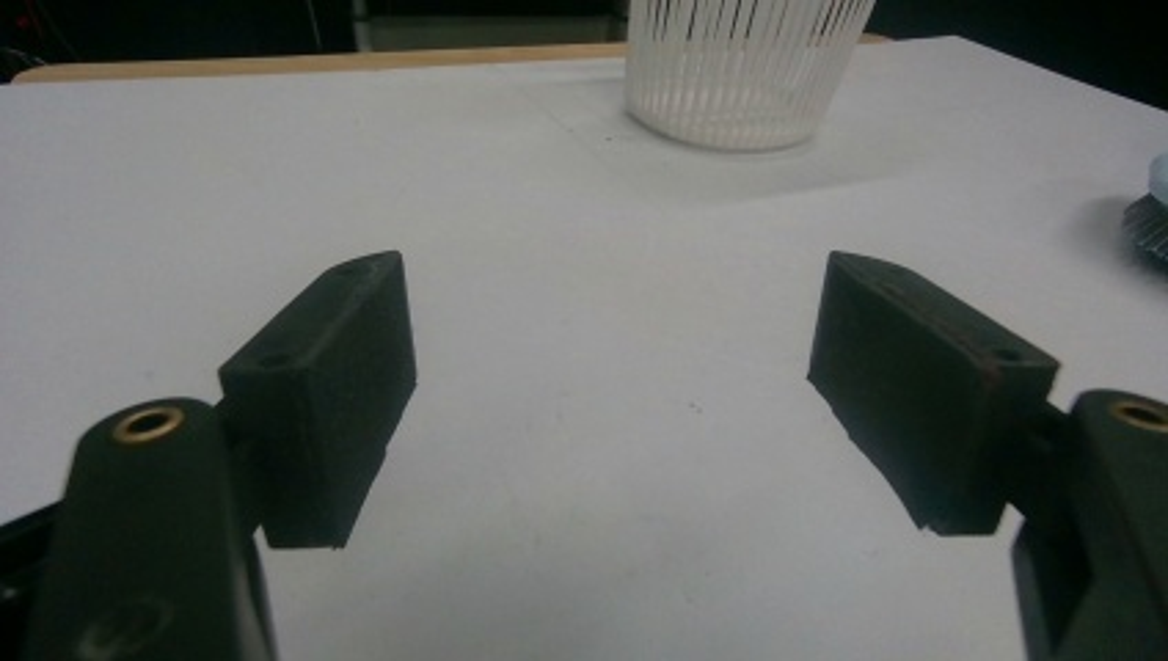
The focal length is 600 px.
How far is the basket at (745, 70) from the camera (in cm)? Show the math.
Actual size ≈ 12.0 cm
Opposite edges: (626, 75), (841, 75)
Apparent size = 841 - 626 = 215 px
Depth = focal length * actual size / apparent size = 600 * 12.0 / 215 = 33.5 cm
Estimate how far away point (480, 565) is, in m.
0.141
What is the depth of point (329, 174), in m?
0.274
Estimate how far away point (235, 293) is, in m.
0.205
